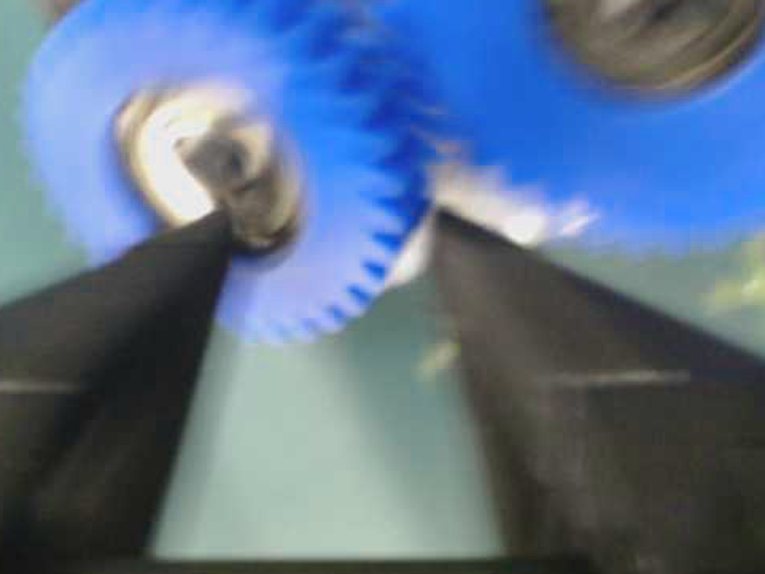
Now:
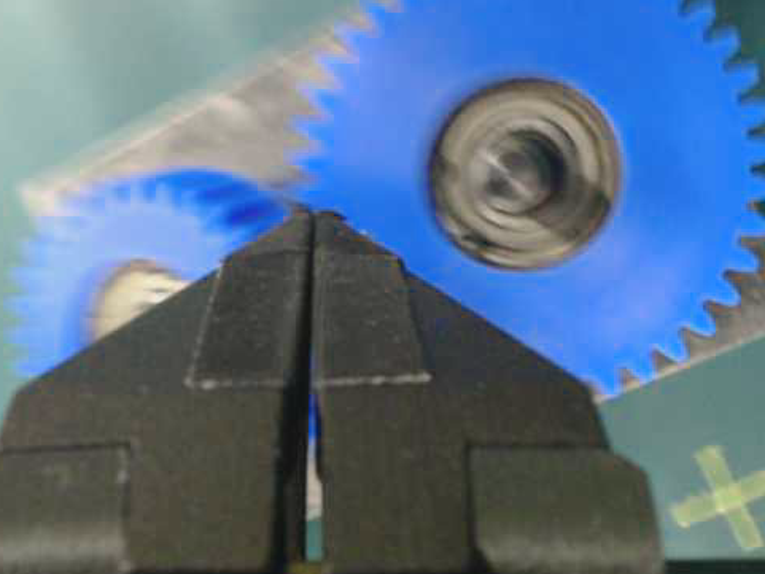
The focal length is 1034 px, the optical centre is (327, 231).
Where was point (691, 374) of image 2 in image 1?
hidden
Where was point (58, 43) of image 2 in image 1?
out of view
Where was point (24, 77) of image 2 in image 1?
out of view
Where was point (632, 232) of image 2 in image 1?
out of view
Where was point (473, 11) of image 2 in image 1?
out of view
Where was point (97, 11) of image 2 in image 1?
out of view
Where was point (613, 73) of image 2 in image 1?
out of view
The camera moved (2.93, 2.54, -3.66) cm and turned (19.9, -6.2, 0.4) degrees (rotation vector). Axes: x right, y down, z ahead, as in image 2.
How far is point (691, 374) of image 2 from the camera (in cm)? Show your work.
Match in image 1: hidden, so can't triangulate
Estimated depth ≈ 23.4 cm
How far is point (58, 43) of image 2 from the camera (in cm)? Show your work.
Match in image 1: out of view, so can't triangulate
Estimated depth ≈ 25.9 cm
